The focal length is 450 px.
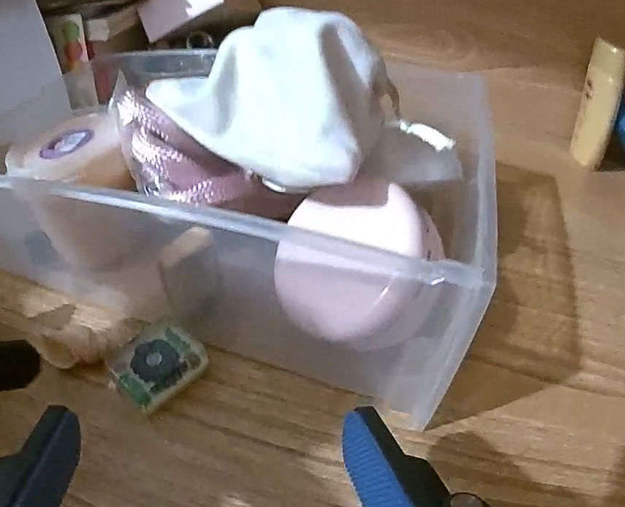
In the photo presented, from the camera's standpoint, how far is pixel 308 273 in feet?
0.420

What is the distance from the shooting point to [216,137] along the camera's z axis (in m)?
0.167

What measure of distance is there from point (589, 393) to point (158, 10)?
0.361 m

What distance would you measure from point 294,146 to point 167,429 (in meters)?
0.113

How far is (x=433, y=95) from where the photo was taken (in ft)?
0.766

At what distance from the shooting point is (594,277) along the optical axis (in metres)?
0.224

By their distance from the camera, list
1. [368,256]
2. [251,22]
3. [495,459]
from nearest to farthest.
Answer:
1. [368,256]
2. [495,459]
3. [251,22]

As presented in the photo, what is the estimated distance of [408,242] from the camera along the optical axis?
0.143 meters

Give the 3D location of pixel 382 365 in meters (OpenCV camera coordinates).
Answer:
(0.024, 0.036, 0.146)

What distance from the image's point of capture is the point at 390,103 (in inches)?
6.98

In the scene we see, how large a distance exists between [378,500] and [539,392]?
4.57 inches

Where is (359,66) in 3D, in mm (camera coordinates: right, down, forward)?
(21, -71, 163)

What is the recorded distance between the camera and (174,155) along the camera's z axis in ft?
0.571

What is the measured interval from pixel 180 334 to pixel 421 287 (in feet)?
0.336

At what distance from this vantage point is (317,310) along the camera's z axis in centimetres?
13.9

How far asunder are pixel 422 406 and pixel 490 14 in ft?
1.003

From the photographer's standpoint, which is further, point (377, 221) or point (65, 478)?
point (377, 221)

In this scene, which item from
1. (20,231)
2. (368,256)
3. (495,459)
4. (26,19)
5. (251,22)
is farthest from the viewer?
(251,22)

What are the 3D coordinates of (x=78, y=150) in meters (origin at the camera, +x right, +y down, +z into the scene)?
(-0.104, -0.050, 0.183)

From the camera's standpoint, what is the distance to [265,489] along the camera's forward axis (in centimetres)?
13.8

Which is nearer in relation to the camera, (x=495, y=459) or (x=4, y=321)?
(x=495, y=459)

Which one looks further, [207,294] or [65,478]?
[207,294]

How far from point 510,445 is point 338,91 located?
144 mm
